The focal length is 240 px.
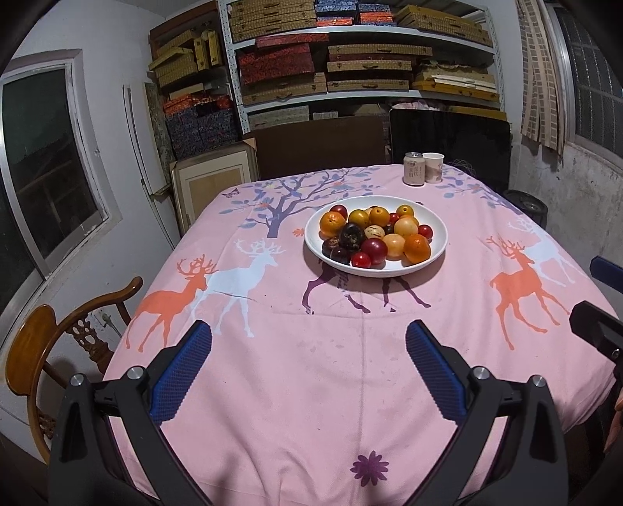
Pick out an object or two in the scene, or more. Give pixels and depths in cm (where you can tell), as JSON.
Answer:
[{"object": "white bowl", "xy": [438, 243]}, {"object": "fruits", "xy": [376, 233], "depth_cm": 37.4}]

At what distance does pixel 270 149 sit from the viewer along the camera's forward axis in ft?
4.626

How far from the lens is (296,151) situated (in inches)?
55.74

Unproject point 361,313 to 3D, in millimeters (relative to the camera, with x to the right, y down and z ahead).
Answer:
(69, 74, 302)

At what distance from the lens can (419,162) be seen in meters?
0.584

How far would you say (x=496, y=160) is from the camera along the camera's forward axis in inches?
49.07

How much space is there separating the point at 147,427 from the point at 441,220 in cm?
46.7

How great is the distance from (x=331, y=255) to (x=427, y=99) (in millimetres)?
1573

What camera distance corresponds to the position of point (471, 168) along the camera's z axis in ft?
4.244

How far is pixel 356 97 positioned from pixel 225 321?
1.507 metres

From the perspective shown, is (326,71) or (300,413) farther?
(326,71)

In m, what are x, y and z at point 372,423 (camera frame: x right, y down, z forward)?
(0.061, 0.158, 0.182)

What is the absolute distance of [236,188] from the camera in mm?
786

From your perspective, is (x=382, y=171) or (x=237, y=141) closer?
(x=382, y=171)

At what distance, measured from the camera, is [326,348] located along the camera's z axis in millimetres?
266

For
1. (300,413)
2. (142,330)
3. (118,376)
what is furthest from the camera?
(142,330)

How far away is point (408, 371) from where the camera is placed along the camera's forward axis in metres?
0.222

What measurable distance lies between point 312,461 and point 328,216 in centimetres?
37.0
